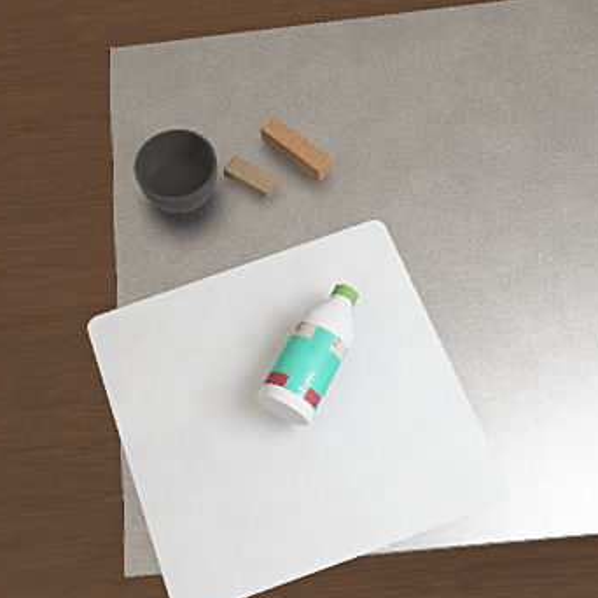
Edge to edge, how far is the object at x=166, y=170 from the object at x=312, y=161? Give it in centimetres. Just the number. 7.2
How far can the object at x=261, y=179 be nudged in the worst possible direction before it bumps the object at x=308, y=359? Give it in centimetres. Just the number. 16.4
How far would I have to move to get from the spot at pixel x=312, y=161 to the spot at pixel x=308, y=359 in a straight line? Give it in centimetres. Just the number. 28.4
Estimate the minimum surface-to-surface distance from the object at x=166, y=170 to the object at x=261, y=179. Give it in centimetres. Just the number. 1.0
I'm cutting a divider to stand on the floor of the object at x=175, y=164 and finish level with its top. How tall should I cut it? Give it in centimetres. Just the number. 4.8
